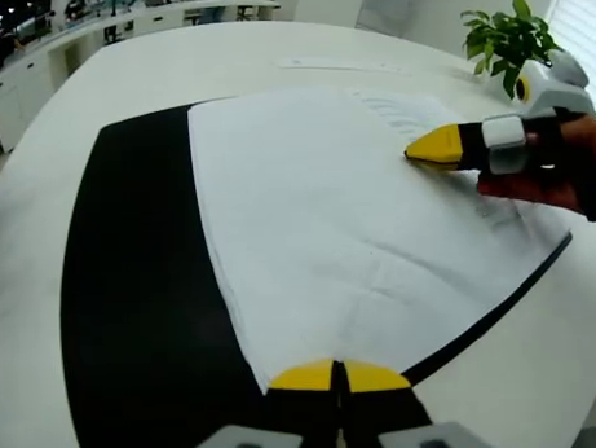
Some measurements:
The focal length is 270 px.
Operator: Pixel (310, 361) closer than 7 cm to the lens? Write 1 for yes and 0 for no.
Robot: 0
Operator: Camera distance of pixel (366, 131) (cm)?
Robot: About 25.5 cm.
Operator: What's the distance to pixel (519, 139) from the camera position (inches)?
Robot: About 5.4 in.
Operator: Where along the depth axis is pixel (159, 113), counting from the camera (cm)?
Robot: About 26.0 cm.
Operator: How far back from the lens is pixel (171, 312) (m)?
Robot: About 0.128 m.
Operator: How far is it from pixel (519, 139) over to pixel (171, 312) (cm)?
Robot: About 24.5 cm.
